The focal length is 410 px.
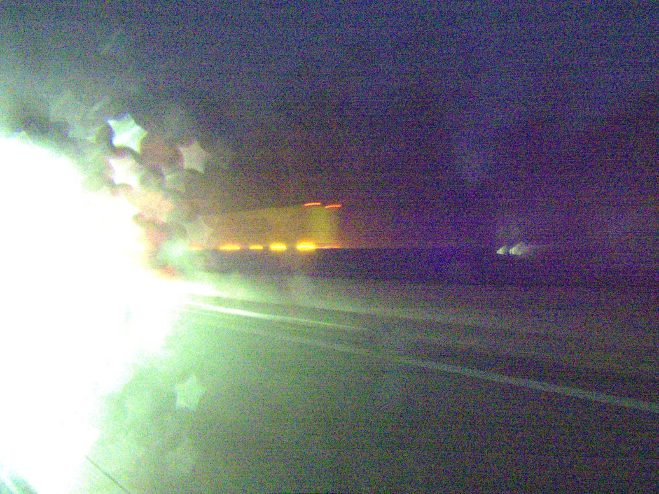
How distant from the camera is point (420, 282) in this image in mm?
6903

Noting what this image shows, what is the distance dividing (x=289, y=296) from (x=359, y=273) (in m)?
1.61

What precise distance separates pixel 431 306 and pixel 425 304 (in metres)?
0.09

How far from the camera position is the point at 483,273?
6995 millimetres

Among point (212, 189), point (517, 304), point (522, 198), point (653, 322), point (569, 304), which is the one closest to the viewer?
point (212, 189)

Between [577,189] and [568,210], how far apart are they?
1540mm

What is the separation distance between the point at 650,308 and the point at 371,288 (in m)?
3.93

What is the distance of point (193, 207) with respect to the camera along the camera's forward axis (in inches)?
127

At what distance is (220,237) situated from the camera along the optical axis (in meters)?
36.7

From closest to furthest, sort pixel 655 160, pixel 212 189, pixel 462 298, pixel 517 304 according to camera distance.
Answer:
pixel 212 189 < pixel 517 304 < pixel 462 298 < pixel 655 160

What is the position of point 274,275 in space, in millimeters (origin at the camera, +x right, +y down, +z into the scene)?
(-1243, 614, 9160)

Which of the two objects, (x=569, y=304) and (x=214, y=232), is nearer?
(x=569, y=304)

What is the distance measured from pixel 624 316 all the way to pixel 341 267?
16.9 ft

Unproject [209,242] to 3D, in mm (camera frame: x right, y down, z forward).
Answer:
(-11209, -433, 37960)

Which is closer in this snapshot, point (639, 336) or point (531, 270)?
point (639, 336)

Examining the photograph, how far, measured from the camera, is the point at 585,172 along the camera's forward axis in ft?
99.1

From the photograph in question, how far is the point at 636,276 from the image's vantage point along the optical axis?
19.1 ft

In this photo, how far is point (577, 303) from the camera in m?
5.42

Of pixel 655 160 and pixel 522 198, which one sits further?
pixel 522 198

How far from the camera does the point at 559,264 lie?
22.3 feet

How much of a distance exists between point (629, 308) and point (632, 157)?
94.0 ft

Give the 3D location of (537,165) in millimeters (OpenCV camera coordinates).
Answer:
(16115, -6168, 32452)

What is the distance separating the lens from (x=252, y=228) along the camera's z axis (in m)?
33.8
